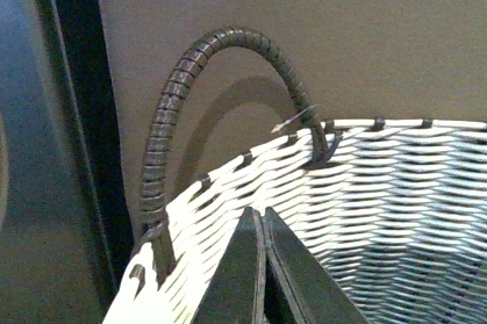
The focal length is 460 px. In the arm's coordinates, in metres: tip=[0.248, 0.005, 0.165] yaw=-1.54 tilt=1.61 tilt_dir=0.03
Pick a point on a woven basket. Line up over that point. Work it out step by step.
Woven basket: pixel (419, 202)
Spot straight below the gripper: (245, 218)
Offset right in the image ≈ 0.140 m
Offset up in the image ≈ 0.191 m
Image right, in the arm's axes = (cos(yaw), sin(yaw)) = (cos(-1.54), sin(-1.54)) = (0.031, -1.000)
Image up, in the arm's axes = (-sin(yaw), cos(yaw)) = (1.000, 0.031)
Move = offset right × image right + offset up × image up = 0.140 × (0.031, -1.000) + 0.191 × (1.000, 0.031) = (0.195, -0.134) m
New position = tip + move = (0.248, 0.005) + (0.195, -0.134) = (0.443, -0.129) m
Length of the move = √(0.195² + (-0.134)²) = 0.237 m
Lined up before the move (within 0.02 m)? 0.237 ≥ 0.02, so no
